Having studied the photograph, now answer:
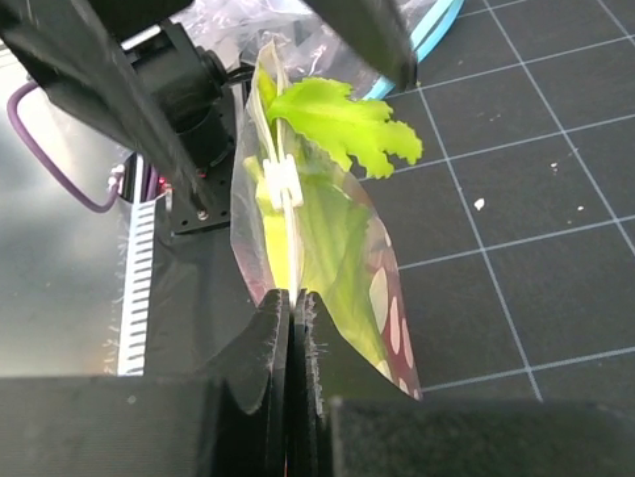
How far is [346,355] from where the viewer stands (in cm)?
9.3

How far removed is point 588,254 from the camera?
40.6cm

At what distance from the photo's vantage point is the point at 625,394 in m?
0.35

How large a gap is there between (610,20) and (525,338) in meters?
0.38

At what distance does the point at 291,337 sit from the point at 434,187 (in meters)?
0.39

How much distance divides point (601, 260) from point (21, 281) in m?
0.53

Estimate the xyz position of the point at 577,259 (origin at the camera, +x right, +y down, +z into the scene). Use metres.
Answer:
(0.203, 0.016, 0.406)

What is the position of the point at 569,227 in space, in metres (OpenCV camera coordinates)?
(0.205, -0.009, 0.421)

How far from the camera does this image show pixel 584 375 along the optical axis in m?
0.36

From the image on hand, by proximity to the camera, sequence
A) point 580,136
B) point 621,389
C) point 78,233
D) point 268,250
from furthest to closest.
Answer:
point 78,233, point 580,136, point 621,389, point 268,250

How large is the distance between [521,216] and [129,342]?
35.2cm

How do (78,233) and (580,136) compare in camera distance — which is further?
(78,233)

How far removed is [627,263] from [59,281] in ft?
1.64

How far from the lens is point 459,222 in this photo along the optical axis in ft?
1.46

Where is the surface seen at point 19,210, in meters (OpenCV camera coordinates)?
(-0.333, -0.031, 0.562)

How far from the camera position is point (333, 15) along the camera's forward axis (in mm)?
147

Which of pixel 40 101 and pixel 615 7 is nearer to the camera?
pixel 615 7

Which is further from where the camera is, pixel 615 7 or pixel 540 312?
pixel 615 7

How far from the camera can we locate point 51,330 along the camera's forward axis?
464mm

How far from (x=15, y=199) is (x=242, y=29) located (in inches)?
12.69

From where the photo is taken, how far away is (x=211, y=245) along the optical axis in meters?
0.48

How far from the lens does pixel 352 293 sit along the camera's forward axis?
0.18 meters

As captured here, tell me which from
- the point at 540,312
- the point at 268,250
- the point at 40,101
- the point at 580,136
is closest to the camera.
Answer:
the point at 268,250
